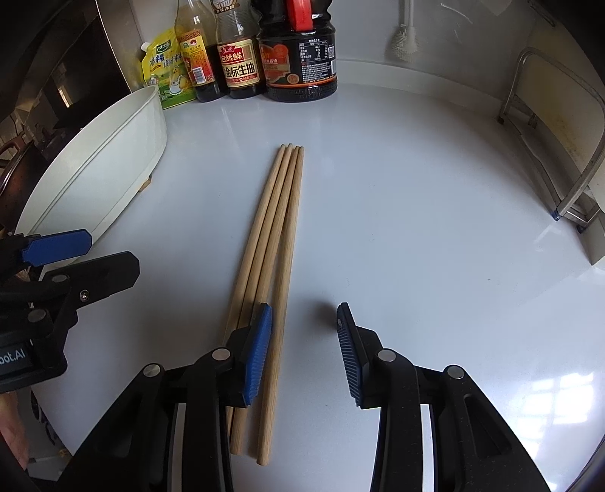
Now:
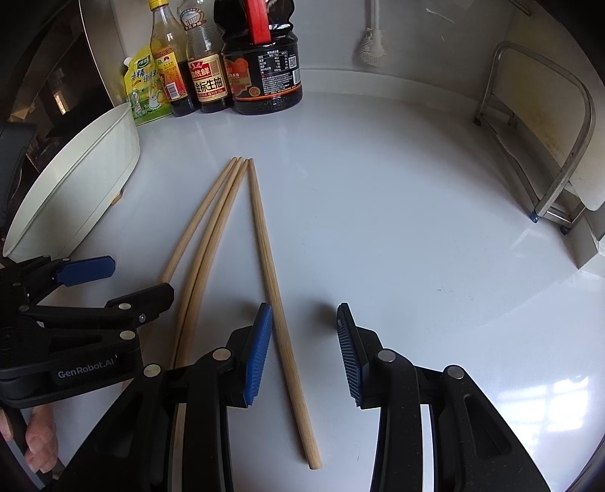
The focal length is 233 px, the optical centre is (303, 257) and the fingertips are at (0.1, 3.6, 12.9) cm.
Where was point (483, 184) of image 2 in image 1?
[512, 182]
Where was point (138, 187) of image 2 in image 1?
[166, 173]
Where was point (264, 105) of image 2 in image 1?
[301, 93]
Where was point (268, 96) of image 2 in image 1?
[306, 84]
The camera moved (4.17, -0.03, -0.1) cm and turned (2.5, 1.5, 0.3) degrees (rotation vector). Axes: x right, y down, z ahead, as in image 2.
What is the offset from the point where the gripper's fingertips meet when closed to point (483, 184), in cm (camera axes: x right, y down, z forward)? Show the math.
Match in image 1: (512, 182)
Lens distortion: too large to triangulate
Estimated depth: about 17.9 cm
Right of the camera: about 18.7 cm
Down from the camera: about -7.6 cm
Offset = (right, down, depth) - fingertips = (18.7, -7.6, 17.9) - (0.1, 3.6, 12.9) = (18.6, -11.2, 5.0) cm
Would closing now pinch that exact spot? no
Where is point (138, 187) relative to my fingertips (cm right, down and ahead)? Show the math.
Match in image 1: (166, 173)
Lens distortion: too large to triangulate
Estimated depth: about 21.2 cm
Right of the camera: about -19.3 cm
Down from the camera: about -8.2 cm
Offset = (right, down, depth) - fingertips = (-19.3, -8.2, 21.2) - (0.1, 3.6, 12.9) = (-19.4, -11.8, 8.3) cm
Would closing now pinch that exact spot? no
